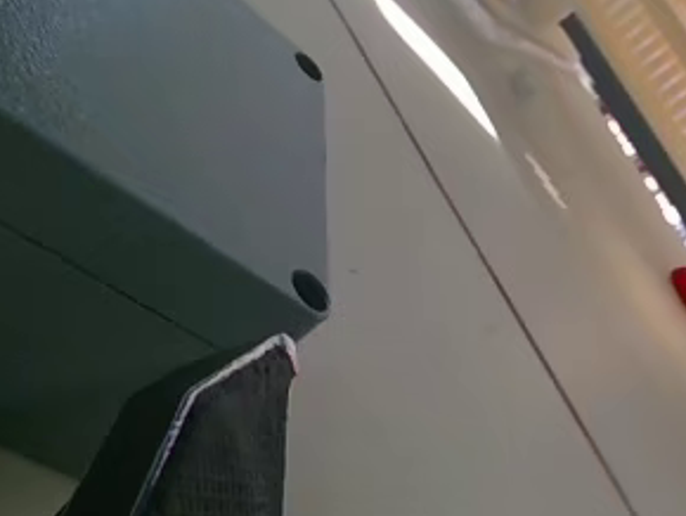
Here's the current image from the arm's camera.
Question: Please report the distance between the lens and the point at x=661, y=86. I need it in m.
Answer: 0.515 m.

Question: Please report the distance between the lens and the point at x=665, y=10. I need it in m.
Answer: 0.509 m.

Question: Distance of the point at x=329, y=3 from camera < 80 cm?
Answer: Yes.

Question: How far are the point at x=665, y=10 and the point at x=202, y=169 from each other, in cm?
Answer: 44.4 cm.

